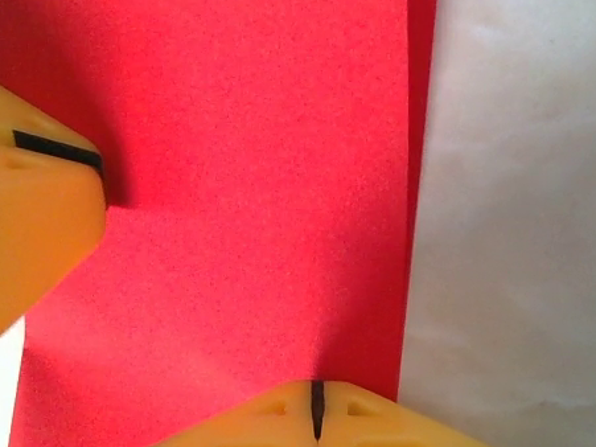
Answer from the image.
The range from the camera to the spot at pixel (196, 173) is 0.095 meters.
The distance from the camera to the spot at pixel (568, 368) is 0.071 meters.
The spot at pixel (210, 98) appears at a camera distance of 0.089 meters.
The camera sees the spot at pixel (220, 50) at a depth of 0.086 meters.
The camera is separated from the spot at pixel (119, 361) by 0.122 meters.
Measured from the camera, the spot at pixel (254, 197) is 0.090 meters away.
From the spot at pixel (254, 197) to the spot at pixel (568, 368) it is 0.055 meters.
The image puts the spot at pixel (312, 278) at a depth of 0.088 meters.
